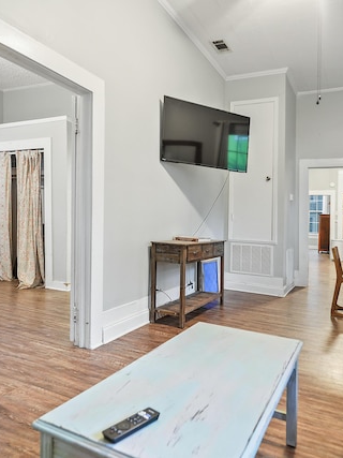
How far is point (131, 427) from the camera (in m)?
0.917
